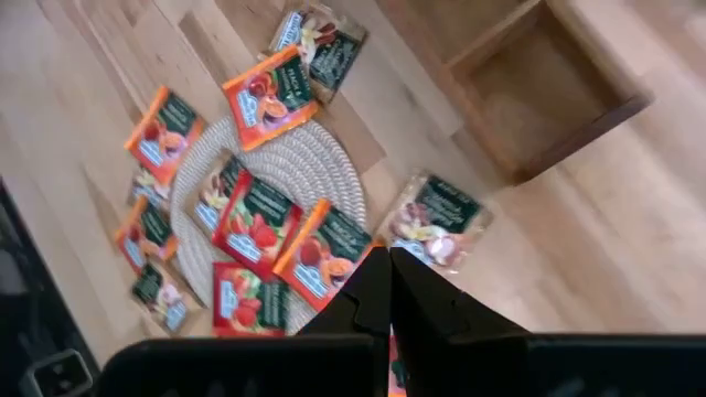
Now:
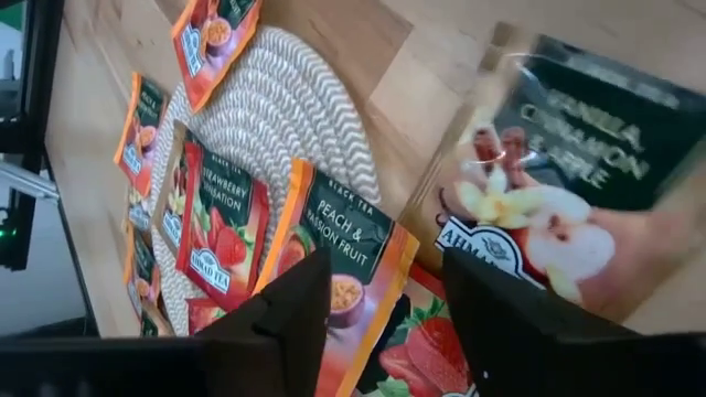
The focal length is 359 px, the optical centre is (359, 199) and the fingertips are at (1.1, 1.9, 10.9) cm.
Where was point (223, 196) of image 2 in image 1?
[267, 209]
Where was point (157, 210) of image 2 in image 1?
[187, 198]
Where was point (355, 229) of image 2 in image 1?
[352, 238]
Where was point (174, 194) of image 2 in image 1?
[212, 194]
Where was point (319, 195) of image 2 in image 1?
[332, 219]
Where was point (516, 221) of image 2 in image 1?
[423, 237]
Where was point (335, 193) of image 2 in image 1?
[343, 220]
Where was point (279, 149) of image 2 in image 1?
[309, 190]
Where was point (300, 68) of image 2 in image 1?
[333, 155]
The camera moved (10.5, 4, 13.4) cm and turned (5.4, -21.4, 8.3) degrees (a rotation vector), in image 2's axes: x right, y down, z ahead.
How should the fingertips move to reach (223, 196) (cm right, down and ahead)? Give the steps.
In image 1: (267, 209)
Lens distortion: small
With the camera's turn undone = (267, 209) rotated by (-5.4, 21.4, -8.3) degrees = (408, 246)
Disparity in x = 408 - 223 = 185 px
Pixels from centre = 408 - 359 = 49 px
Depth = (focal length * move right - pixels from centre * move ahead) / disparity = (359 * 10.5 - 49 * 13.4) / 185 = (3769.5 - 656.6) / 185 = 3112.9 / 185 = 16.8 cm
Right of the camera = (x - centre x) * depth / focal length = (223 - 359) * 16.8 / 359 = -6.4 cm
Down from the camera = (y - centre y) * depth / focal length = (196 - 199) * 16.8 / 359 = -0.1 cm
Offset = (right, down, depth) - fingertips = (-6.4, -0.1, 16.8) - (1.1, 1.9, 10.9) = (-7.5, -2.0, 5.9) cm
Between the fingers? no
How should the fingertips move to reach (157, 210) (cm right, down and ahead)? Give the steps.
In image 1: (187, 198)
Lens distortion: small
With the camera's turn undone = (187, 198) rotated by (-5.4, 21.4, -8.3) degrees = (336, 244)
Disparity in x = 336 - 157 = 179 px
Pixels from centre = 336 - 359 = -23 px
Depth = (focal length * move right - pixels from centre * move ahead) / disparity = (359 * 10.5 - (-23) * 13.4) / 179 = (3769.5 - (-308.2)) / 179 = 4077.7 / 179 = 22.8 cm
Right of the camera ~ -13.0 cm
Down from the camera ~ 0.7 cm
Offset = (right, down, depth) - fingertips = (-13.0, 0.7, 22.8) - (1.1, 1.9, 10.9) = (-14.1, -1.2, 11.9) cm
Between the fingers? no
